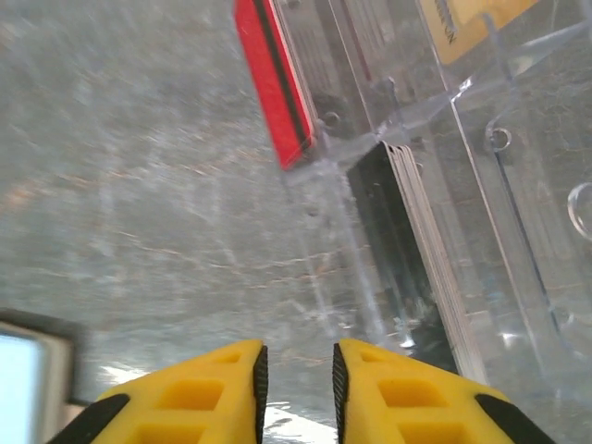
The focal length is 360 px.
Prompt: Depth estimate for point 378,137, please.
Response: I'd estimate 7.6 inches.

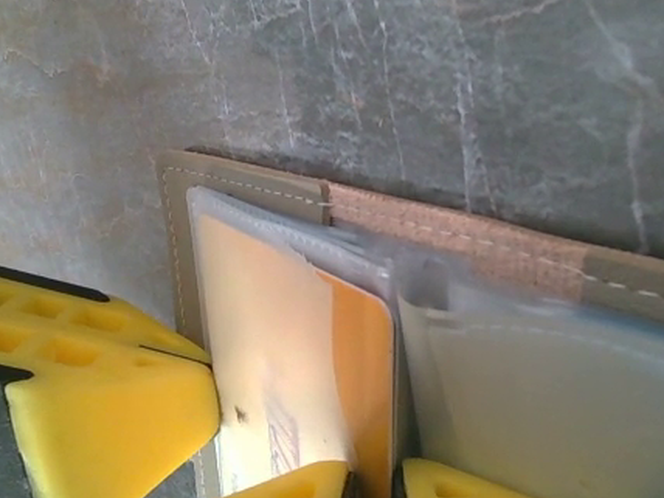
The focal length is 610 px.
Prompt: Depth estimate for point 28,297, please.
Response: I'd estimate 5.4 inches.

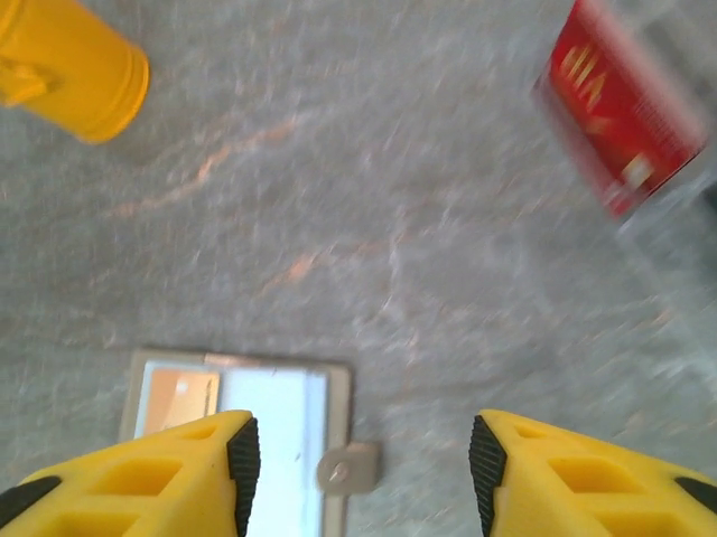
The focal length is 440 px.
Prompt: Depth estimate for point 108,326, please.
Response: I'd estimate 12.6 inches.

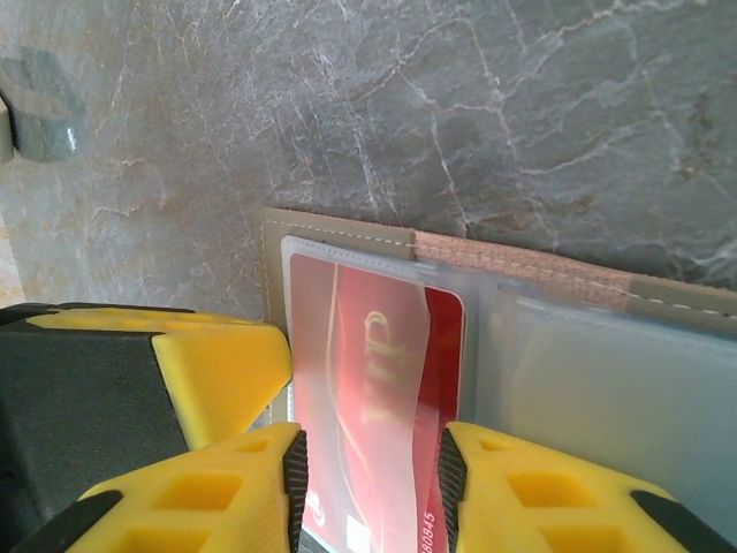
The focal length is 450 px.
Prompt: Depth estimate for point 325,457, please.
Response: I'd estimate 5.0 inches.

